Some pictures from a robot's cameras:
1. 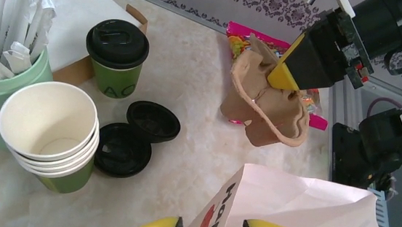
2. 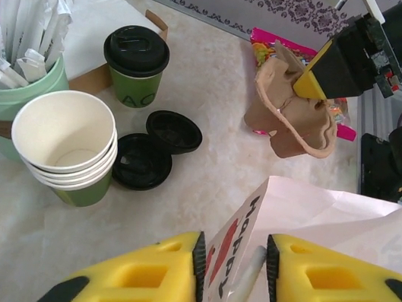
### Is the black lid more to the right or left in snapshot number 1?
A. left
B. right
A.

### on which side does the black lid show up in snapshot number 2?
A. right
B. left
B.

